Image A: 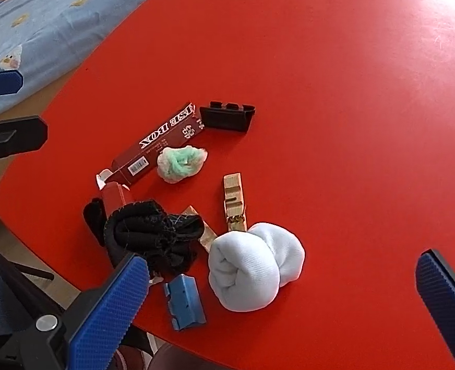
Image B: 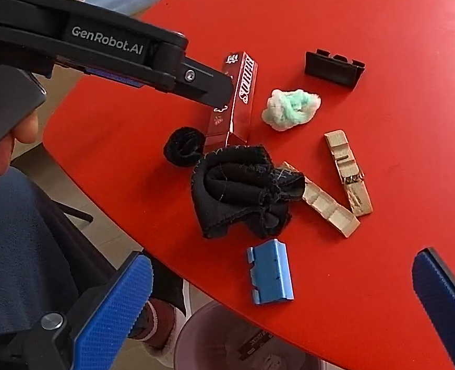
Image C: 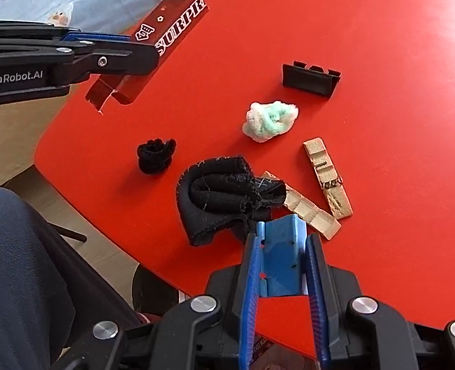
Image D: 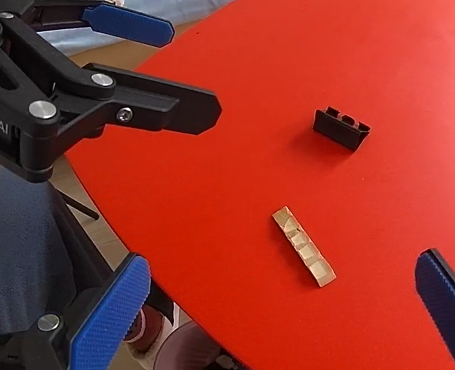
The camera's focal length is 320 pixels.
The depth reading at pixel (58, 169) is 99.0 cm.
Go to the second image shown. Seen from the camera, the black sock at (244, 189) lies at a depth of 14.5 cm.
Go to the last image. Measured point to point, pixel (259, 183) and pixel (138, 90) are 14.4 cm apart.
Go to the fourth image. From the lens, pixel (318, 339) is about 17.0 cm away.
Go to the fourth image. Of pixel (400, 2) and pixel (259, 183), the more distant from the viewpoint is pixel (400, 2).
